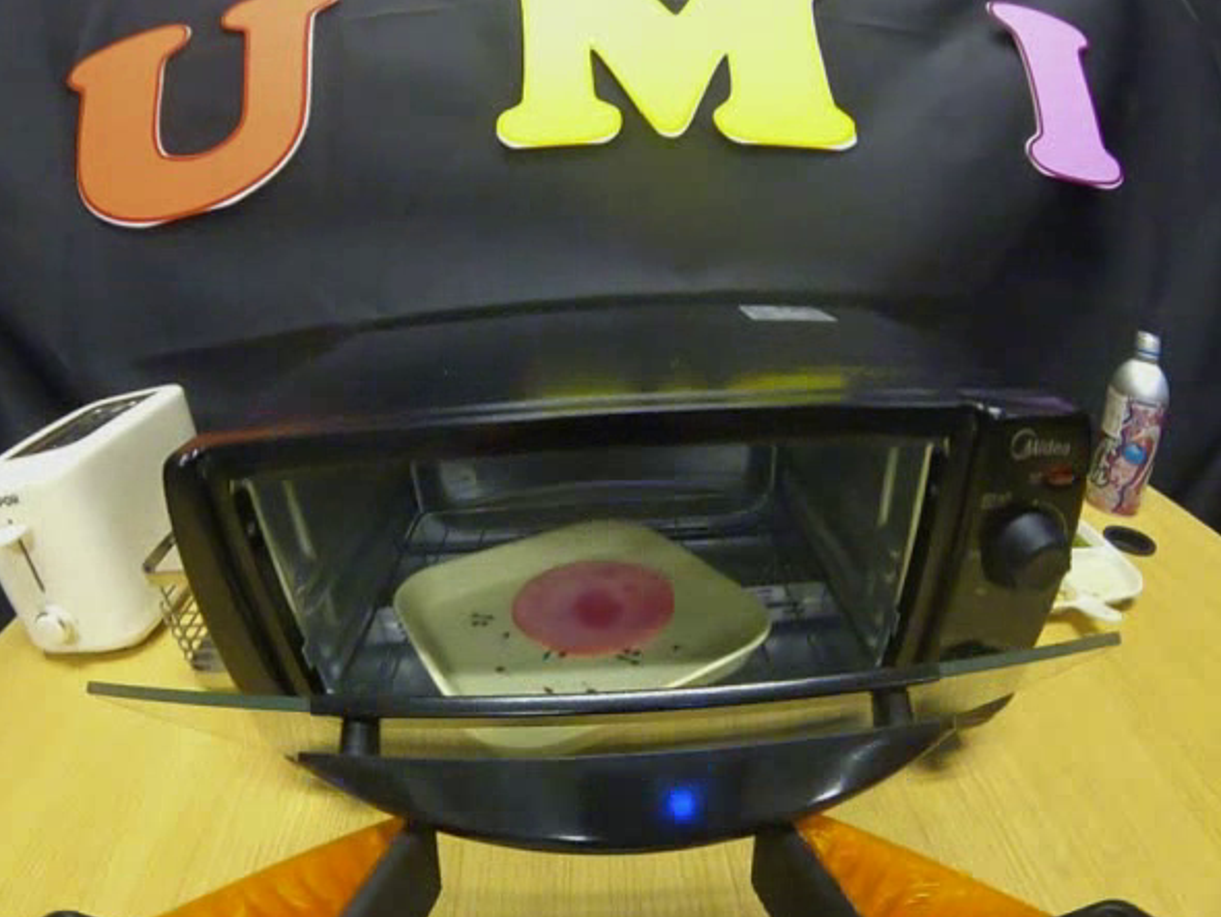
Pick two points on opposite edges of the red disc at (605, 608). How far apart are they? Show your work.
True size ≈ 7.6 cm
Edges: (512, 608), (673, 608)
Apparent size = 673 − 512 = 161 px
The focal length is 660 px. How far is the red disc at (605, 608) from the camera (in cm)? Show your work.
Depth = focal length × true size / apparent size = 660 × 7.6 / 161 = 31.2 cm
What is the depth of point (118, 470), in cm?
35.1
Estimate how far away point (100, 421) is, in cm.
38.2
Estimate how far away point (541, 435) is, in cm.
18.1
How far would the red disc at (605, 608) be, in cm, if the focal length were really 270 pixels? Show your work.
Depth = focal length × true size / apparent size = 270 × 7.6 / 161 = 12.7 cm
